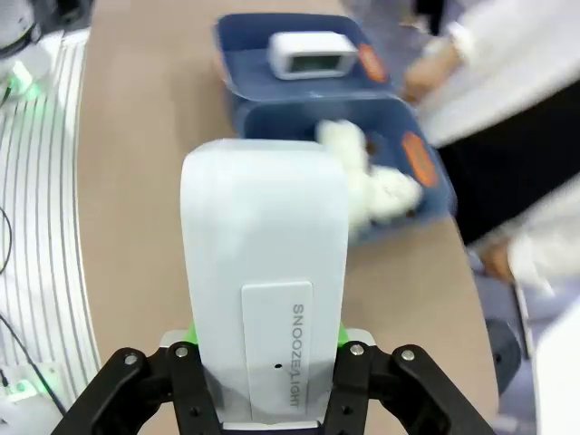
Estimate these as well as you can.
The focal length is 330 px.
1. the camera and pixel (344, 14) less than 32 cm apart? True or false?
false
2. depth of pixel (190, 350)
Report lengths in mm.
about 101 mm
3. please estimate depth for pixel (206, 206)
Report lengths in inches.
about 3.2 in
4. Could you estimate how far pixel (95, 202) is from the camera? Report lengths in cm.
about 40.4 cm
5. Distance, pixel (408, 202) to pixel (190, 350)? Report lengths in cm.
about 41.3 cm
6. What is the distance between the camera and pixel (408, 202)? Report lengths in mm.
about 454 mm
